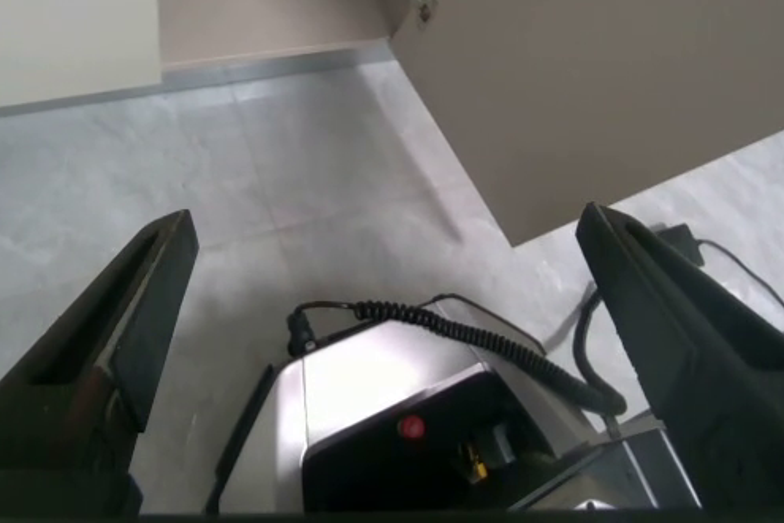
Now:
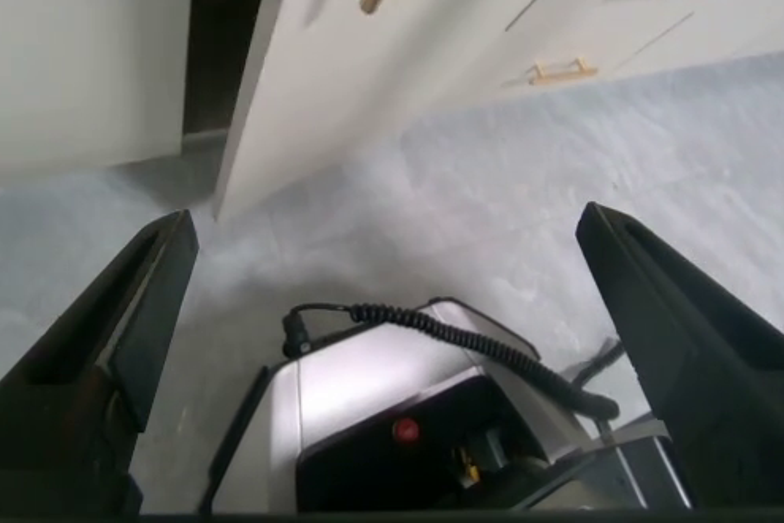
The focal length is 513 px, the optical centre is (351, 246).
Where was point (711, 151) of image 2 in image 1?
hidden
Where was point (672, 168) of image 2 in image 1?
hidden
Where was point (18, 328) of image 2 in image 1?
[6, 252]
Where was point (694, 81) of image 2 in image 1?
hidden
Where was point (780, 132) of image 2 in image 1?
hidden
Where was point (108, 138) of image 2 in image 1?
[88, 61]
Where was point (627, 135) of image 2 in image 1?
hidden
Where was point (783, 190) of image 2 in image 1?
[767, 143]
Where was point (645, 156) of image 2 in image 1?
hidden
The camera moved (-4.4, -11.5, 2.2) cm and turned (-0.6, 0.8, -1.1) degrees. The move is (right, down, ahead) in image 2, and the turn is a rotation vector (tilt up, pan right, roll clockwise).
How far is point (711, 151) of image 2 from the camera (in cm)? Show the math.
Same point in image 1: hidden, so can't triangulate
Depth ≈ 122.7 cm
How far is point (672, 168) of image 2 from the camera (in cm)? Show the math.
Same point in image 1: hidden, so can't triangulate
Depth ≈ 116.5 cm
